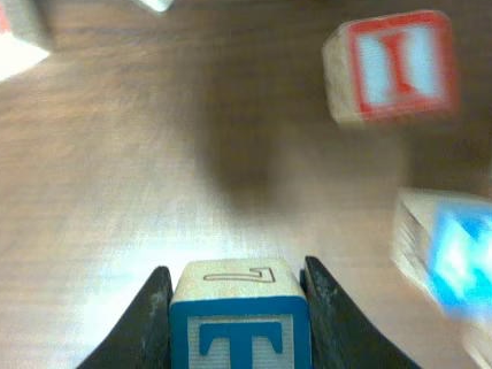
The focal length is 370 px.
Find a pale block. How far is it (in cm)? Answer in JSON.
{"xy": [239, 318], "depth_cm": 7.2}
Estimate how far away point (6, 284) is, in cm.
15.8
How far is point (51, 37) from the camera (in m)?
0.149
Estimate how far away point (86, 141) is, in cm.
15.2
